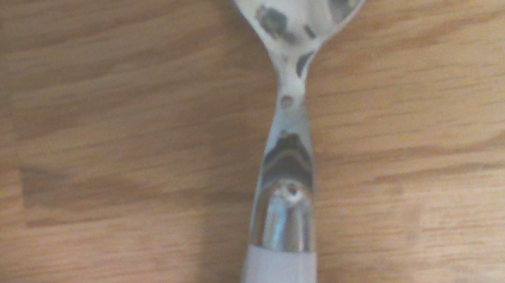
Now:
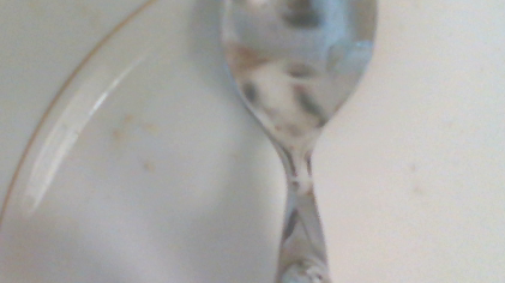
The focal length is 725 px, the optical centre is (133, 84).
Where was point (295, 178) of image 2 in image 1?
moved
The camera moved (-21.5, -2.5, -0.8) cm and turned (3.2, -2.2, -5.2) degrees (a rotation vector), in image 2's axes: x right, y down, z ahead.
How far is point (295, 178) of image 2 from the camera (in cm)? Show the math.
In image 1: it moved, so can't triangulate
Depth ≈ 16.1 cm
